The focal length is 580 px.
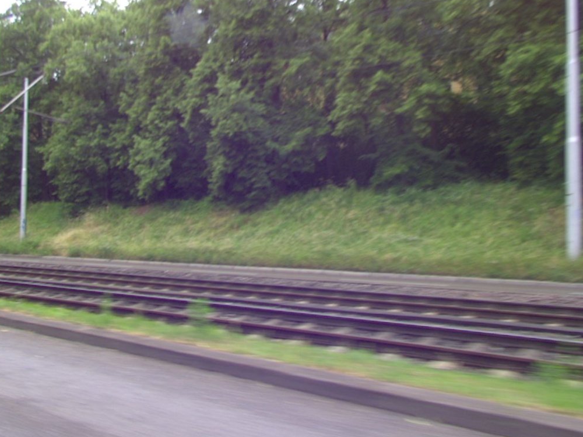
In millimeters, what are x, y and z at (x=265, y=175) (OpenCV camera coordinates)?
(-1339, -2095, 29353)

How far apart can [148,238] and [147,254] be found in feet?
5.95

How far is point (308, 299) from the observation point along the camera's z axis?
1236 centimetres

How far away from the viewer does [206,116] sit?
34053 mm

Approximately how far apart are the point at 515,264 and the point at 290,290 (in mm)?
9610

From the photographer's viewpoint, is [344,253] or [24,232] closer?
[344,253]

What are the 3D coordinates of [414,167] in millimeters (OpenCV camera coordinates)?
(5537, -2284, 27338)

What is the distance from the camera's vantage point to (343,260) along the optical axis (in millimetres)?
23264

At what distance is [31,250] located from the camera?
33463 millimetres

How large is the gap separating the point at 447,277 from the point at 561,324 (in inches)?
440

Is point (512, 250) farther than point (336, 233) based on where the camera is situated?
No

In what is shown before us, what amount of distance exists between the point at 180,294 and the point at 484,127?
2698cm

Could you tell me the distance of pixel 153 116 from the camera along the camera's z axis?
107ft

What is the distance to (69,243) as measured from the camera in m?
32.9

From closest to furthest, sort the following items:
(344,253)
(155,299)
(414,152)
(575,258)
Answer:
(155,299) → (575,258) → (344,253) → (414,152)

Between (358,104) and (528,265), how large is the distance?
10199 millimetres

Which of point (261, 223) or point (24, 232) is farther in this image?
point (24, 232)

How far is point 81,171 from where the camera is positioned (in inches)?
1383

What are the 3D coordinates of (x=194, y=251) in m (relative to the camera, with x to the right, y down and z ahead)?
(-4.59, 1.51, 27.01)

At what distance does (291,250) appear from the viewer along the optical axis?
24.7m

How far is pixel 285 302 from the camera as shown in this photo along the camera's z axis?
12.6 metres

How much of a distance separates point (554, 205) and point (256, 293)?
49.8 feet

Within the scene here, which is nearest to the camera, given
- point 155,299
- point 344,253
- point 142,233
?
point 155,299
